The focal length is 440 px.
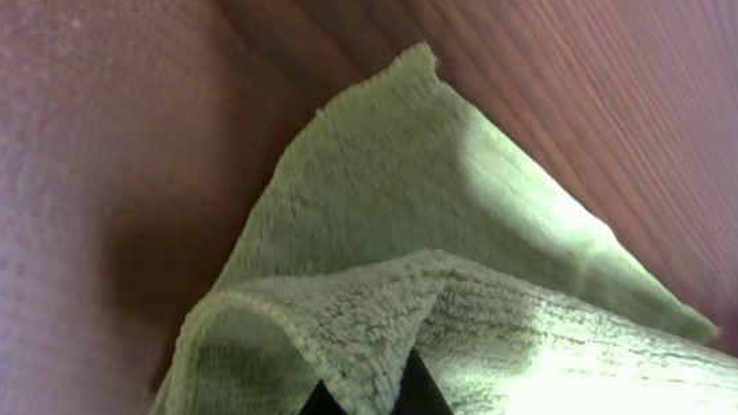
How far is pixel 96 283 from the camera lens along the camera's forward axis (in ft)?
0.358

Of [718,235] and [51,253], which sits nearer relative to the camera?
[51,253]

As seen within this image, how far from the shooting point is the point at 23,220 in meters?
0.100

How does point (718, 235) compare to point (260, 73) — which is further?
point (718, 235)

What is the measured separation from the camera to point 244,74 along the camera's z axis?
122 millimetres

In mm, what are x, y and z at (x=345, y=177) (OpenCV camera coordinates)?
(-7, -9, 136)

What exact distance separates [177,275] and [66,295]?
25mm

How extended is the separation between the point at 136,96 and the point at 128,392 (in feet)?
0.254

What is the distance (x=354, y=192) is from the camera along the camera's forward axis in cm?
13.8

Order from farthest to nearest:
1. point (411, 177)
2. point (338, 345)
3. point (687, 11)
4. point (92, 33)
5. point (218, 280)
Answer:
1. point (687, 11)
2. point (411, 177)
3. point (218, 280)
4. point (92, 33)
5. point (338, 345)

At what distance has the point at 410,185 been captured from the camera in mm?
148

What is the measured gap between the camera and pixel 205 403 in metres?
0.105

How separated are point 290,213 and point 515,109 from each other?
109 millimetres

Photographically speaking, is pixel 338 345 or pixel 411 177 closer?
pixel 338 345

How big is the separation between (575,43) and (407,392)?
0.191 meters

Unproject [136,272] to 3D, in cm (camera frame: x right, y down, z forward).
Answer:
(-6.0, 1.7, 11.4)

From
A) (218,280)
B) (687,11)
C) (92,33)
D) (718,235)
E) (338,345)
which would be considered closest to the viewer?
(338,345)

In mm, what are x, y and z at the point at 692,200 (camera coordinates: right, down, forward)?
(214, -5, 283)

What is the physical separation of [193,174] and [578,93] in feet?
0.578

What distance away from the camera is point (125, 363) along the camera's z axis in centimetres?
11.5

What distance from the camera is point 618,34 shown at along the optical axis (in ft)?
0.714

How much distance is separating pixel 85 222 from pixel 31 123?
0.083 feet

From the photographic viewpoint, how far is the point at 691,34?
0.258 m
